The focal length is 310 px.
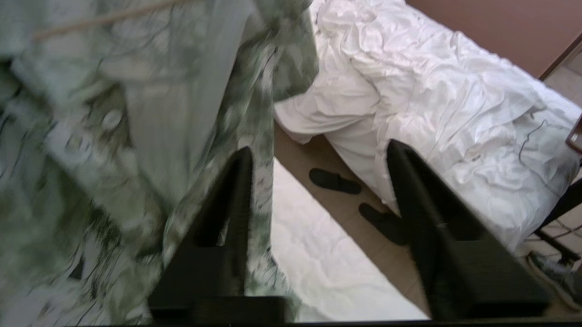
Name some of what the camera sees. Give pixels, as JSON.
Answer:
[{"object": "shirt", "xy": [109, 158]}, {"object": "cream hanger", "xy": [110, 19]}]

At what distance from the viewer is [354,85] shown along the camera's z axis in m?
1.173

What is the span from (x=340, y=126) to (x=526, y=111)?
772 millimetres

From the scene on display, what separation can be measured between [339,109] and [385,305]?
747mm

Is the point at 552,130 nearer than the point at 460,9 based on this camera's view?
Yes

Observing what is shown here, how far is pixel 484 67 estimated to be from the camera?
1.324 m

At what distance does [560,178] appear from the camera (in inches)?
43.40

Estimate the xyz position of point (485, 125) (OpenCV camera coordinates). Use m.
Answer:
(0.684, -0.135, 1.058)

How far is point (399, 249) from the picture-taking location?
1428mm

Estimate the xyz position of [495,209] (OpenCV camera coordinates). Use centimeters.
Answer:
(65.3, 14.7, 95.8)

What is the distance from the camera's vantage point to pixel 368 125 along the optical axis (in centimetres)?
116.0

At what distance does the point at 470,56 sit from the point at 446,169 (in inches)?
27.62

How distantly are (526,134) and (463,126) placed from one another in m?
0.415

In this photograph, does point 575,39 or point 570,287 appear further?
point 575,39

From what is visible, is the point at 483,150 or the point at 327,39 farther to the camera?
the point at 327,39

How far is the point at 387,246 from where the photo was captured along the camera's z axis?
1435mm

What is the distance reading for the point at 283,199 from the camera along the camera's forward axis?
2.536 feet

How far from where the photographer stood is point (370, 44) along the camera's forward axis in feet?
4.102
